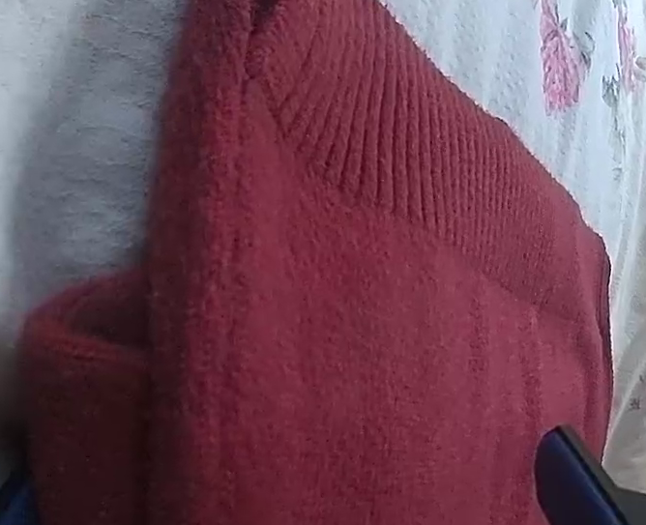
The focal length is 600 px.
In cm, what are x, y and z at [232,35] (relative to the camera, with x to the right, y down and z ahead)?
(-1.7, -4.2, 10.4)

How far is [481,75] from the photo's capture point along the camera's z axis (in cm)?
24.8

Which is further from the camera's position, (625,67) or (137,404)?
(625,67)

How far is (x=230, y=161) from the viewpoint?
0.326ft

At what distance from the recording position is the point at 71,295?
0.284ft

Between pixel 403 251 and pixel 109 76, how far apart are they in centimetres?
8.7

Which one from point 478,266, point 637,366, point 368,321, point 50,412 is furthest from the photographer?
point 637,366

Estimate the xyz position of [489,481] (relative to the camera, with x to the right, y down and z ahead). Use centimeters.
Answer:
(6.2, 8.1, 20.4)

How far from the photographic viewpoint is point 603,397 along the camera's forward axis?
437 millimetres

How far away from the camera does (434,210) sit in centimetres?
16.7

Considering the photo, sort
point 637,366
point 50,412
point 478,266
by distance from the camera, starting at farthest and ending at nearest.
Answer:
point 637,366 → point 478,266 → point 50,412

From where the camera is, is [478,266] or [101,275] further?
[478,266]

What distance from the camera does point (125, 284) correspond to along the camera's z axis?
0.091m

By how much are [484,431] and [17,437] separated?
159 mm

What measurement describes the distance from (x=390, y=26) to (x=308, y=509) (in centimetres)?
12.6

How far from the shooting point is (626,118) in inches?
21.64

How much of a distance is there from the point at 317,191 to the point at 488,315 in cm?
10.7

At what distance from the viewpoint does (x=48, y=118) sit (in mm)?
81

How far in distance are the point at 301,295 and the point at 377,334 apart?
0.031m

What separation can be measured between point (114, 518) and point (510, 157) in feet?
0.684

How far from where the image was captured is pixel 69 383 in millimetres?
80

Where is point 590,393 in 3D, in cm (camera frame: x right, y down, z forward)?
(19.8, 9.5, 40.1)

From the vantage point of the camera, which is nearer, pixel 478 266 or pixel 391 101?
pixel 391 101
